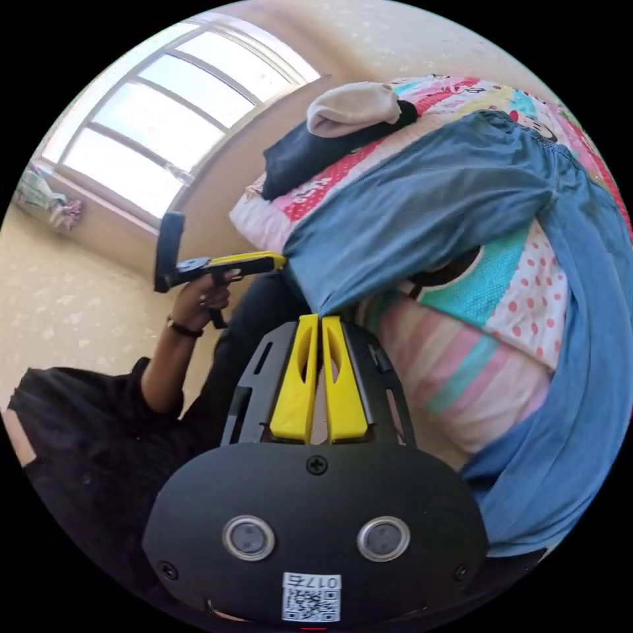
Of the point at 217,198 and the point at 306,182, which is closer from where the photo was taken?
the point at 306,182

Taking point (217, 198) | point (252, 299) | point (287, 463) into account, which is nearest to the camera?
point (287, 463)

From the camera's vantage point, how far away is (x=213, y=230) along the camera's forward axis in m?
1.186

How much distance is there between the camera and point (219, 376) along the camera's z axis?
348 millimetres

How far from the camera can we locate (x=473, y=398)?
122 millimetres

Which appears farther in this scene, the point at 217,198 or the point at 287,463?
the point at 217,198

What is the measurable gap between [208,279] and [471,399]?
33.9 centimetres

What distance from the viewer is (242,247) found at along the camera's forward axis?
4.504 ft

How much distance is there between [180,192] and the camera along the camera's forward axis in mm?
913

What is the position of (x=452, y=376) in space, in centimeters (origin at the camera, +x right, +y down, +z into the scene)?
(12.6, 4.8, 13.9)

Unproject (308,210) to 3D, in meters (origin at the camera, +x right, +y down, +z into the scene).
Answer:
(-0.017, -0.248, 0.359)

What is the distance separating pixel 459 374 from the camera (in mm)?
135

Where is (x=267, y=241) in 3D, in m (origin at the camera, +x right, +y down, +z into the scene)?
(-0.134, -0.227, 0.462)

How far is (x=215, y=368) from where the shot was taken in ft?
1.192

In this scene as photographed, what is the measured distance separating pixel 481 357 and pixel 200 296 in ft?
1.119

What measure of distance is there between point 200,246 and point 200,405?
1.350m

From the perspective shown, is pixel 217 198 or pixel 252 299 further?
pixel 217 198

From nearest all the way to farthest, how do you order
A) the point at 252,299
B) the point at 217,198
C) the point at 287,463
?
1. the point at 287,463
2. the point at 252,299
3. the point at 217,198

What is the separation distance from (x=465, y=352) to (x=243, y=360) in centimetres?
35.5

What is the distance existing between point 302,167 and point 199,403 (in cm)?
67.3

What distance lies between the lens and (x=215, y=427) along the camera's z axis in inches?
11.93

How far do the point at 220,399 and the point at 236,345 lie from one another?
118mm

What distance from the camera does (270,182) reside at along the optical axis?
48.6 centimetres
